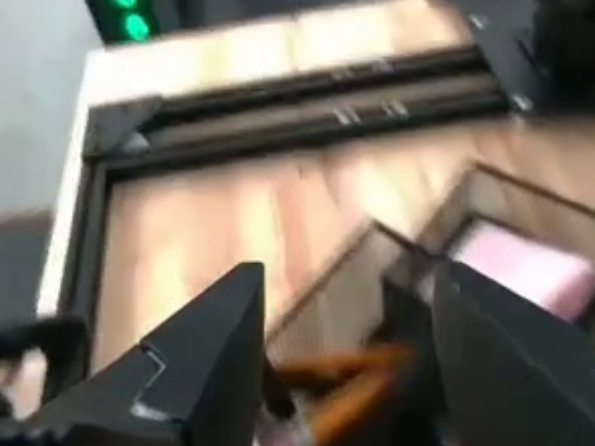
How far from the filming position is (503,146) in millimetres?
463

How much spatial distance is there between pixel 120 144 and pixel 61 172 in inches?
55.24

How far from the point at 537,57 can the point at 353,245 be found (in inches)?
8.00

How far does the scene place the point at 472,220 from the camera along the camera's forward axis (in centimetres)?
41.9

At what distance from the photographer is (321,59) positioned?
0.543 meters

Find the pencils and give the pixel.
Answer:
(349,390)

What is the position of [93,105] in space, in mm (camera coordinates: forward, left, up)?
(524, 165, 95)

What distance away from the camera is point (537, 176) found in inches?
17.34

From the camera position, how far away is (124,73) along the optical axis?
578 millimetres

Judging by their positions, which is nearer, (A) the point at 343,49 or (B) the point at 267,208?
(B) the point at 267,208

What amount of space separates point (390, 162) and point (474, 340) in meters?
0.391

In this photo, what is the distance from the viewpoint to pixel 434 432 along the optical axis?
12.32 inches

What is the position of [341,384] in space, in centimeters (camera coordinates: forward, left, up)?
(29.8, -2.0, -7.2)

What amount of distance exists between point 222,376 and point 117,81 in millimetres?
542

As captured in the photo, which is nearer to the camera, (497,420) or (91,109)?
(497,420)

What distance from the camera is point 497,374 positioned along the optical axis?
7.9cm

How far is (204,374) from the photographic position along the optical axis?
68mm

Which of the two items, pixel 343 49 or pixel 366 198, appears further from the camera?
pixel 343 49

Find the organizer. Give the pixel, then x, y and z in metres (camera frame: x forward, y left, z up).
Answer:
(551, 214), at (0.418, -0.163, 0.005)
